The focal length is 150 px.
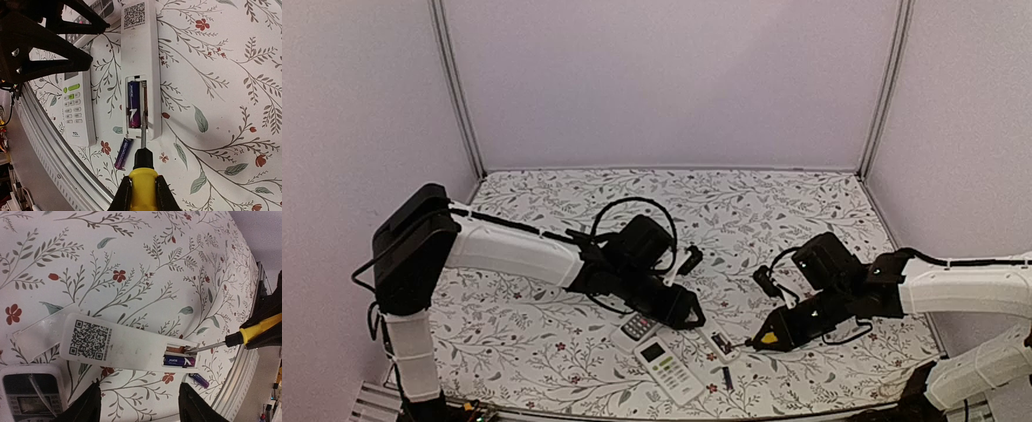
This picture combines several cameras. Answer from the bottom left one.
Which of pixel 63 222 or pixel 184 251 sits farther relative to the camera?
pixel 184 251

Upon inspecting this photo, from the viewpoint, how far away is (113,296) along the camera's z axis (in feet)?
0.454

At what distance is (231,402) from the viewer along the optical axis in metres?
0.230

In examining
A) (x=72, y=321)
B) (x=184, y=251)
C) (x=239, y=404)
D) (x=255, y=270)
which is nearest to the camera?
(x=72, y=321)

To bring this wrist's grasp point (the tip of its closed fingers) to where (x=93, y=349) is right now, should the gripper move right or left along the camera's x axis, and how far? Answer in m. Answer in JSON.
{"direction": "left", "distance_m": 0.034}

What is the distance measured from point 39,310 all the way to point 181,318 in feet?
0.497

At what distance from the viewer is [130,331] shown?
0.392 feet

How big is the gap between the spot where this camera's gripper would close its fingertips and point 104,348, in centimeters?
4.1

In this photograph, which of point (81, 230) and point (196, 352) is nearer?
point (81, 230)

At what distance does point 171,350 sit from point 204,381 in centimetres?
8.5

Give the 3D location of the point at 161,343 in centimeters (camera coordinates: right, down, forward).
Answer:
(2.0, 2.6, 13.3)

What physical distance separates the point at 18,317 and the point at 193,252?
231 millimetres

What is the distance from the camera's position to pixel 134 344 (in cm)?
12.0

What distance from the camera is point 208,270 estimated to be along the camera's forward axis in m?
0.217

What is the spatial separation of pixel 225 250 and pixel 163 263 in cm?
19.1

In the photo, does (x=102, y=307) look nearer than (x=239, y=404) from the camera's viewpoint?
Yes

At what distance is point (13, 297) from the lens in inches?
3.72

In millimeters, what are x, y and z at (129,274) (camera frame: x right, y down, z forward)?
(-10, -41, 149)

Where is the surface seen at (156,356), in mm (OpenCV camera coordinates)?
(15, 38, 130)

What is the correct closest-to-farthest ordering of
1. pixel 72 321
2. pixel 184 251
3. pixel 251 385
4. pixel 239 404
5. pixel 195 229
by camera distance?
pixel 72 321, pixel 184 251, pixel 195 229, pixel 239 404, pixel 251 385

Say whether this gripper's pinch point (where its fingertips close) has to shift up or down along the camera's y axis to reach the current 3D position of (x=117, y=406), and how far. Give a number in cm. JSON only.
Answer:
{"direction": "down", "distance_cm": 3.9}

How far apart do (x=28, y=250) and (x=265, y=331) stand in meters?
0.238

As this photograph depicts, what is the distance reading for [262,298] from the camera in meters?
0.335

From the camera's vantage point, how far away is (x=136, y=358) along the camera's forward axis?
0.394 ft

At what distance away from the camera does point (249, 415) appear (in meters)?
0.293

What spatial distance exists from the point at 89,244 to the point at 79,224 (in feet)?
0.088

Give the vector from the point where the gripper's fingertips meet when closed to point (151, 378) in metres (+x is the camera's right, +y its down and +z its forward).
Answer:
(0.012, 0.016, 0.055)
